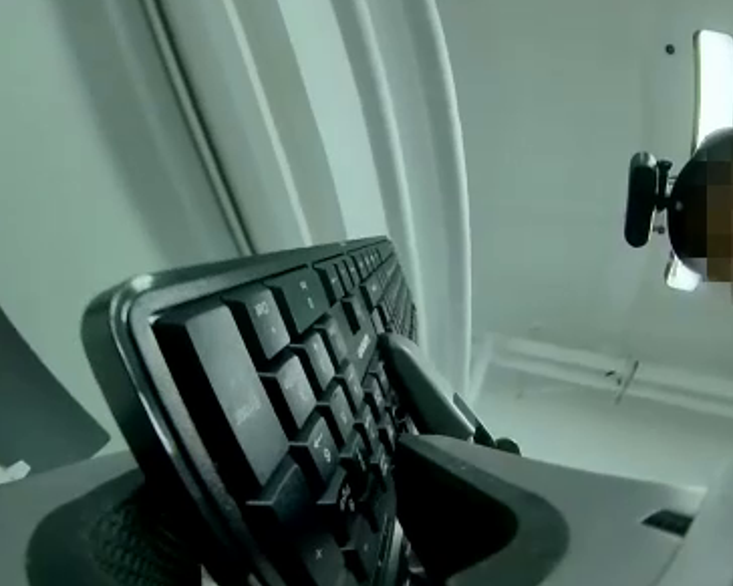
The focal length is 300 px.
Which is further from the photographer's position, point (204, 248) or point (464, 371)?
point (464, 371)

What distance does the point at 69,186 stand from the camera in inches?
22.49

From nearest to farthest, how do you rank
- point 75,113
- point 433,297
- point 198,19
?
1. point 75,113
2. point 198,19
3. point 433,297

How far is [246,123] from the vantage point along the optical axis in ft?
2.90

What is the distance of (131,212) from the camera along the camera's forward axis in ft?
2.45

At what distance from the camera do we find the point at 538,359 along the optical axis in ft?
6.47

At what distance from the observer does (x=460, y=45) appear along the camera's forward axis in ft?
4.57

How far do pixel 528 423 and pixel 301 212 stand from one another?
200.1 cm

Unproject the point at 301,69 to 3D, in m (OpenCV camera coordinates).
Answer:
(-0.177, -0.700, 0.809)

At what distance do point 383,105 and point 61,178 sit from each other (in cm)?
97.3

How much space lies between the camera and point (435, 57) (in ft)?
2.29

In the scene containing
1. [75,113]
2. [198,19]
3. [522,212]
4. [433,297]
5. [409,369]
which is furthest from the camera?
[522,212]

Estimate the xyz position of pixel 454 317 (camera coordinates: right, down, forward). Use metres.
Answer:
(0.350, 0.095, 1.223)

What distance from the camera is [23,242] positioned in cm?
48.4

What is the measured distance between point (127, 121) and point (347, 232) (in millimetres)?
849

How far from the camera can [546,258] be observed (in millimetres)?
1835

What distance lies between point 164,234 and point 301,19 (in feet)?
2.79

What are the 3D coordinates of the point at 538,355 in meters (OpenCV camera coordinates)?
(1.155, 0.407, 1.953)

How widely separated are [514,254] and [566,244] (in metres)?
0.32

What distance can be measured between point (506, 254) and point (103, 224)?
2.09 metres

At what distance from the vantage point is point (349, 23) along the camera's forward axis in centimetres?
72.9

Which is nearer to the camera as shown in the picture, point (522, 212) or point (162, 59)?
point (162, 59)
